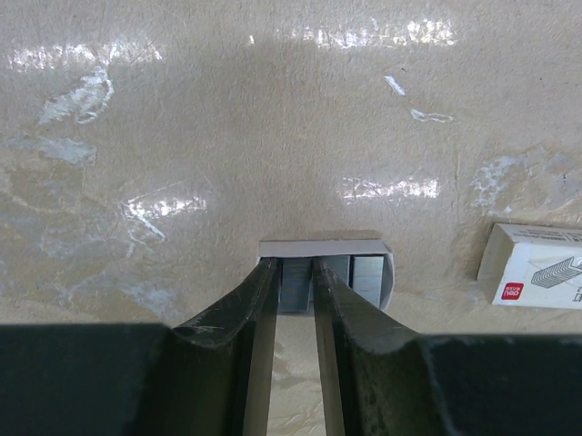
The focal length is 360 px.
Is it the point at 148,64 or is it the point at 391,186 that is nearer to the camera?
the point at 148,64

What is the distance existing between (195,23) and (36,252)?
116 millimetres

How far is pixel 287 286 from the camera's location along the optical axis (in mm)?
150

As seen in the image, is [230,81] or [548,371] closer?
[548,371]

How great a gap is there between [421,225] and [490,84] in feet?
0.200

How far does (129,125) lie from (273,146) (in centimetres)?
5.5

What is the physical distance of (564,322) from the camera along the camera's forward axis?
18.0 centimetres

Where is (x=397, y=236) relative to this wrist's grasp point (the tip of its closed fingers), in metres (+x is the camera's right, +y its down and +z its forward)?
(0.045, -0.012, 0.008)

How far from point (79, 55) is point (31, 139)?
0.038 meters

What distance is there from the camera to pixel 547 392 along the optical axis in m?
0.030

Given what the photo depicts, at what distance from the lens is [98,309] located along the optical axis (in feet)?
0.541

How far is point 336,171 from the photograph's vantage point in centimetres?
14.5

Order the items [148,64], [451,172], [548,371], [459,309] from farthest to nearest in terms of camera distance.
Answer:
[459,309]
[451,172]
[148,64]
[548,371]

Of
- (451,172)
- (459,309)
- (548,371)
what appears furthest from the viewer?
(459,309)

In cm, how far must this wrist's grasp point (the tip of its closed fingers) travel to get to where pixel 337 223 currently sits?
2.6

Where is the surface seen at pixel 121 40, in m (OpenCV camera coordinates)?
(-0.062, -0.064, 0.124)

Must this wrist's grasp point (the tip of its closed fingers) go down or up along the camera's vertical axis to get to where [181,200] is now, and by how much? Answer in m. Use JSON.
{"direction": "up", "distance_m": 0.027}

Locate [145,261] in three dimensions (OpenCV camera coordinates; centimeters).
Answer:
(-6.7, 1.7, 15.7)

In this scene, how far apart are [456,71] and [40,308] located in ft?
0.671

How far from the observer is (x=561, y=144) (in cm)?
14.5

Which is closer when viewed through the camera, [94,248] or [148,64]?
[148,64]

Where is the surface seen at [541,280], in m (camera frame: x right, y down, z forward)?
(0.103, 0.024, 0.150)

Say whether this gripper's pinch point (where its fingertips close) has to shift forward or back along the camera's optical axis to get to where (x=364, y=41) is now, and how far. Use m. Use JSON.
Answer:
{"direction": "back", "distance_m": 0.022}

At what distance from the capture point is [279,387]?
0.188 meters

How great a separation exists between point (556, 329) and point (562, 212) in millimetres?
66

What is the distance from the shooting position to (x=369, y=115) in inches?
5.40

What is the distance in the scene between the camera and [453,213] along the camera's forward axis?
154mm
